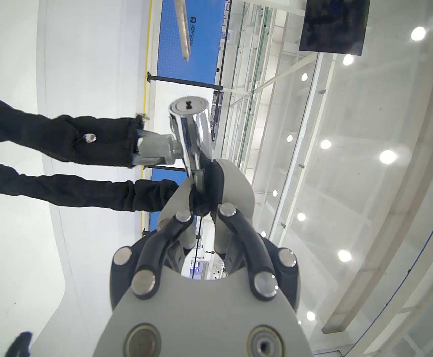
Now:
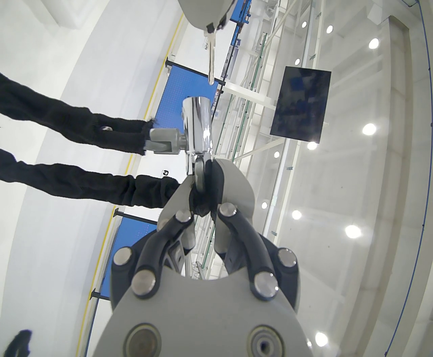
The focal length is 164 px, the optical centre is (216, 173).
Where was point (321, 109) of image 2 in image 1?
[362, 9]
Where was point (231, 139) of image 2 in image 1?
[248, 66]
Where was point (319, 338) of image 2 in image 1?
[342, 253]
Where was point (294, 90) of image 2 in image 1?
out of view
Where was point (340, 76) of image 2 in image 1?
out of view
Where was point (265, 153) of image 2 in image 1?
[290, 77]
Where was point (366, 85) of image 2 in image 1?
out of view
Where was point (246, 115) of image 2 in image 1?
[265, 30]
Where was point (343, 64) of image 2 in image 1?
out of view
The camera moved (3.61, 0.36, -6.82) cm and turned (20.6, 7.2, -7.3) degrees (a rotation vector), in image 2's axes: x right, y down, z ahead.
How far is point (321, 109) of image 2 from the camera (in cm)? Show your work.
In image 1: (362, 9)
Lens distortion: too large to triangulate
Depth by eye: about 272.7 cm
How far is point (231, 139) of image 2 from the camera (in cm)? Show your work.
In image 1: (248, 66)
Lens distortion: small
With the camera's turn undone = (248, 66) rotated by (-20.6, -7.2, 7.3) degrees = (232, 140)
Shift in x = 232 - 231 = 1 px, too small to triangulate
Depth by eye: about 522.7 cm
